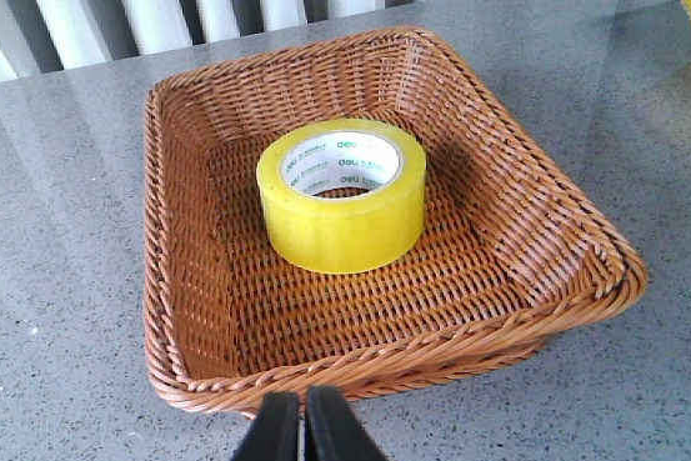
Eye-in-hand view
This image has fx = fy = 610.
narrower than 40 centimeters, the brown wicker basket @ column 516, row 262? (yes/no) Yes
